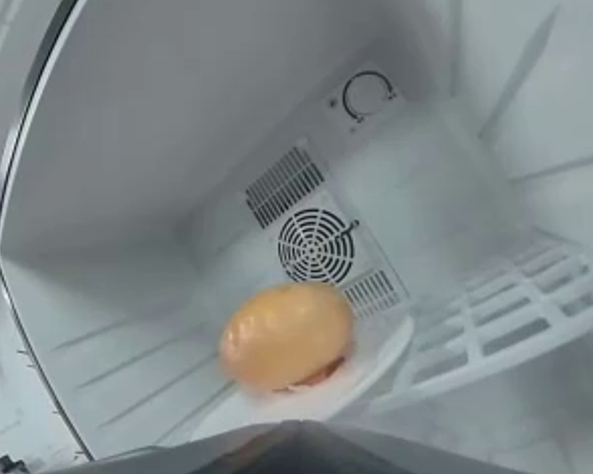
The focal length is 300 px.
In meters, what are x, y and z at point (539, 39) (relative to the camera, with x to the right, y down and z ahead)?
(0.073, -0.063, 0.071)

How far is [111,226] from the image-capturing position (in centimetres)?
30.8

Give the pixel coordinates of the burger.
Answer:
[289, 333]

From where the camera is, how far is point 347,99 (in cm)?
27.2

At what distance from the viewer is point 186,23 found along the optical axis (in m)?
0.160

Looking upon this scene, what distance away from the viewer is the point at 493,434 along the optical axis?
22.8 centimetres

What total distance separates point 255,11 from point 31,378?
345.9cm

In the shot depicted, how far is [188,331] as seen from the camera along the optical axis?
1.105ft

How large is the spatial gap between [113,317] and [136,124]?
19.0 centimetres

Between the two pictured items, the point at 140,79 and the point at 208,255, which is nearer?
the point at 140,79

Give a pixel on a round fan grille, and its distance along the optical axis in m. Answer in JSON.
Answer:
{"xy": [317, 243], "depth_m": 0.302}

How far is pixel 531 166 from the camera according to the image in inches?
5.52

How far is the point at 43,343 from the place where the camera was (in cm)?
21.4

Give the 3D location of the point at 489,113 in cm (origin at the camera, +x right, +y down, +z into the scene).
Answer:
(11.2, -7.5, 15.9)

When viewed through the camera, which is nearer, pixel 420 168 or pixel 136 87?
pixel 136 87

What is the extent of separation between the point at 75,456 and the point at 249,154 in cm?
292.8

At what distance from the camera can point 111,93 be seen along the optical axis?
174mm

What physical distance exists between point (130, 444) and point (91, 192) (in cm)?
22.8

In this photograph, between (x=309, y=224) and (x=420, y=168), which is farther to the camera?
(x=309, y=224)
